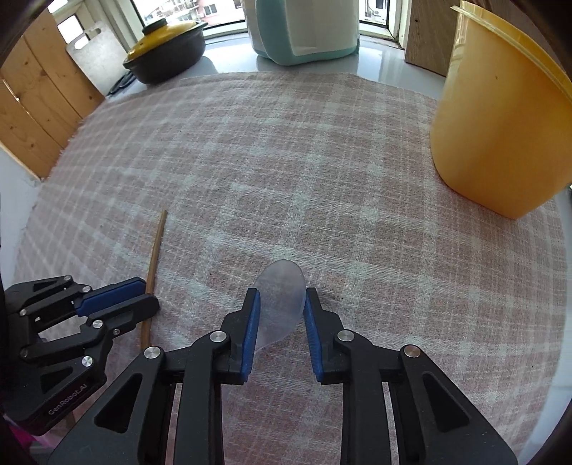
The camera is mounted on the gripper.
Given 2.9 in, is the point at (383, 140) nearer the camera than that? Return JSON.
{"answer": false}
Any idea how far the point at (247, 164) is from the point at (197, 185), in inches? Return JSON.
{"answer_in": 1.8}
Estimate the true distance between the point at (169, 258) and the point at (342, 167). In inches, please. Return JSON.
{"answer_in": 5.8}
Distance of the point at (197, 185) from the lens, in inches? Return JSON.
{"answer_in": 6.6}
